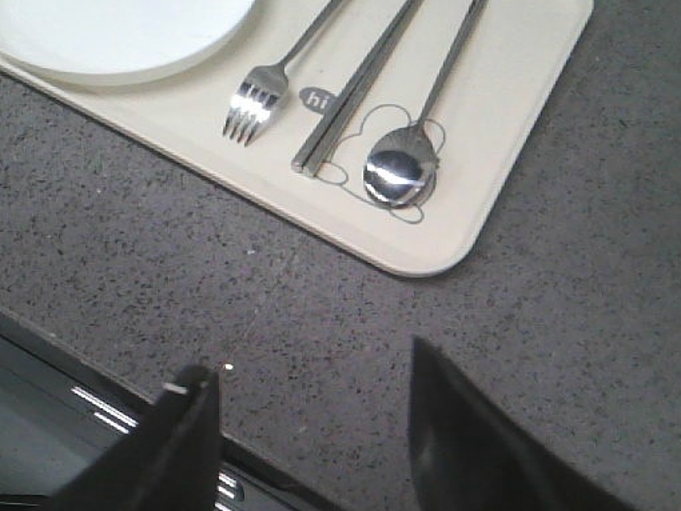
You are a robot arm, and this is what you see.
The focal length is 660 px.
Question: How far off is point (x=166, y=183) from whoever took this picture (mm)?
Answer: It's 350 millimeters away.

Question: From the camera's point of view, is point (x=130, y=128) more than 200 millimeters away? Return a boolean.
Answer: true

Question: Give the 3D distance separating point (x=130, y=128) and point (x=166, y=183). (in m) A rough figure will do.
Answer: That's roughly 0.04 meters.

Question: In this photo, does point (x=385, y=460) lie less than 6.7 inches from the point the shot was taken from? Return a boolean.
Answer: false

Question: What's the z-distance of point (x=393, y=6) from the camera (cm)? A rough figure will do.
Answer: It's roughly 43 centimeters from the lens.

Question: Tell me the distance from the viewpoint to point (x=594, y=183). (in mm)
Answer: Somewhere near 379 millimeters.

